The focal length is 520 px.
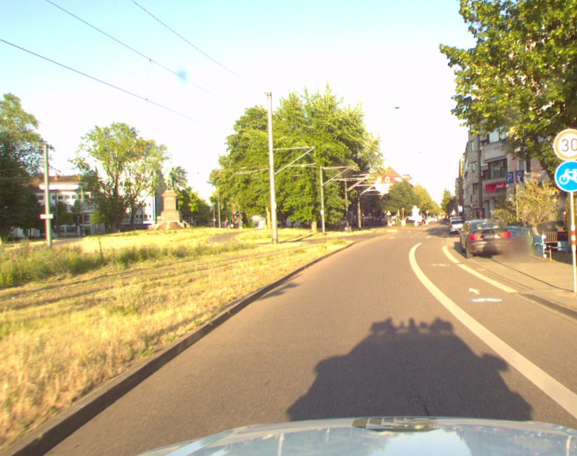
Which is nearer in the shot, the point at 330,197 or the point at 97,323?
the point at 97,323

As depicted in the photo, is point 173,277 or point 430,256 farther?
point 430,256

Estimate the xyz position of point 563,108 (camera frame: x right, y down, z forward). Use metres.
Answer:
(10.71, -4.61, 18.40)

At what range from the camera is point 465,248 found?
23.4 meters

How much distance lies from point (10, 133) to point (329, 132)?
49205 mm

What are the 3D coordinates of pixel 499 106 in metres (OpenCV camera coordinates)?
(7.80, -4.41, 17.78)

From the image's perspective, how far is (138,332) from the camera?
7015 mm

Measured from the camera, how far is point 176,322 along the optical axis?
792cm

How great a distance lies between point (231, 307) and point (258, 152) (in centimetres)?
4932

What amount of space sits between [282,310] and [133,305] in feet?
7.99

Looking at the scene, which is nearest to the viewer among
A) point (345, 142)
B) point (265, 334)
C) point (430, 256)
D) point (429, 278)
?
point (265, 334)

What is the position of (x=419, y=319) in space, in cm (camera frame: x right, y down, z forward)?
(208, 140, 781)

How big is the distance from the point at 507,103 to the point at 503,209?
34.2ft

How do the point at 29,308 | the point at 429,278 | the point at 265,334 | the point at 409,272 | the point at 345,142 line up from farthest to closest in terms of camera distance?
the point at 345,142
the point at 409,272
the point at 429,278
the point at 29,308
the point at 265,334

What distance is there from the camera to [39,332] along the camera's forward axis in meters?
7.45

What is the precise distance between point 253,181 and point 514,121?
5038 cm

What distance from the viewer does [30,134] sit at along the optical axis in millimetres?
83061

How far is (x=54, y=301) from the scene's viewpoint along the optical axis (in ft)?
39.8

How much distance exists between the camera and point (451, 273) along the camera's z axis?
14628 millimetres

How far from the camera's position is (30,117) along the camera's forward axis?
3102 inches

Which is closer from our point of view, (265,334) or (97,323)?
(265,334)

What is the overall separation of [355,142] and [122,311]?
2046 inches

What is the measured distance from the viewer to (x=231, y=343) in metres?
6.96
